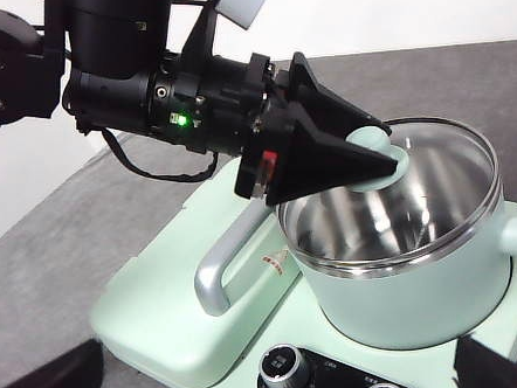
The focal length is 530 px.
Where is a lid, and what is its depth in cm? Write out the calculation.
Pixel: (462, 171)
Edge pixels: (315, 267), (485, 139)
Apparent size = √((485 − 315)² + (267 − 139)²) = 213 px
Actual size ≈ 14.9 cm
Depth = focal length × actual size ÷ apparent size = 530 × 14.9 ÷ 213 = 37.1 cm
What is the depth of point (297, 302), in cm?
45.5
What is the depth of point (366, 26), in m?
0.856
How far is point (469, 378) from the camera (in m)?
0.112
